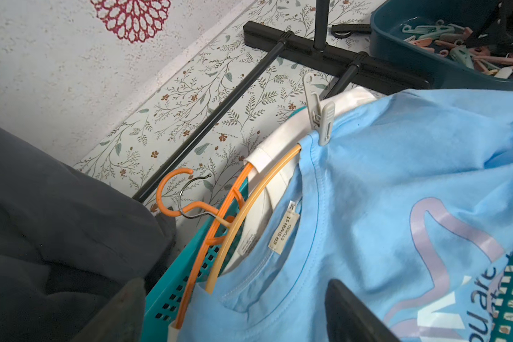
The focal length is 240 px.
sideways alignment to the blue t-shirt @ (418, 197) (metres) = 0.152 to the right
gripper advance to level with the clothespin @ (321, 116) (metres) = 0.165
the clothespin @ (321, 116) L/R of the jaws = right
the blue t-shirt @ (418, 197) ahead of fingertips along the gripper's axis (metres) = 0.104
TCP vertical move in camera frame for the clothespin @ (321, 116) = up
